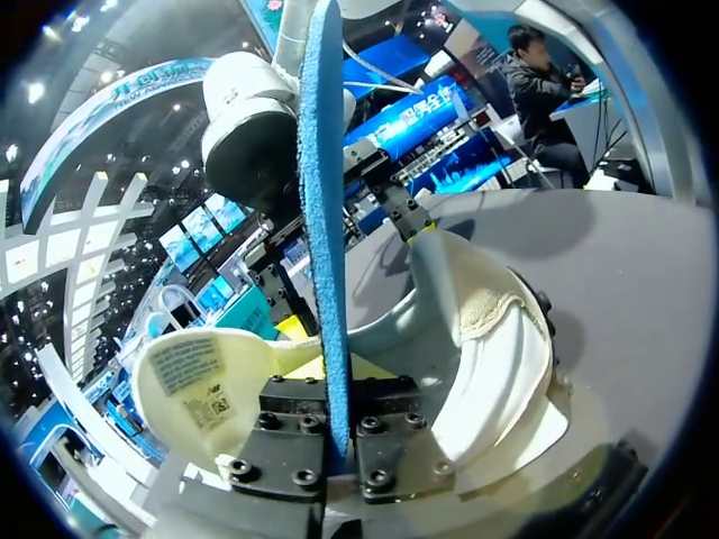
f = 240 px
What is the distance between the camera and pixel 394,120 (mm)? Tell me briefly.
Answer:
Pixel 394,120 sits 1872 mm from the camera.
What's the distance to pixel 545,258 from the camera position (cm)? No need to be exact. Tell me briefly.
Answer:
From the lens, pixel 545,258 is about 17 cm away.
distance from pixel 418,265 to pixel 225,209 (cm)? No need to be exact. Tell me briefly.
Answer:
Pixel 418,265 and pixel 225,209 sit about 695 cm from each other.
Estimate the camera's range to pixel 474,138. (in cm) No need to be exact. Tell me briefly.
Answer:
From the viewpoint of this photo, pixel 474,138 is 196 cm away.
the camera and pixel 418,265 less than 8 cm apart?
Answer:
No.
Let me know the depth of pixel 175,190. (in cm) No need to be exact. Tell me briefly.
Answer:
Measured from the camera, pixel 175,190 is 520 cm away.
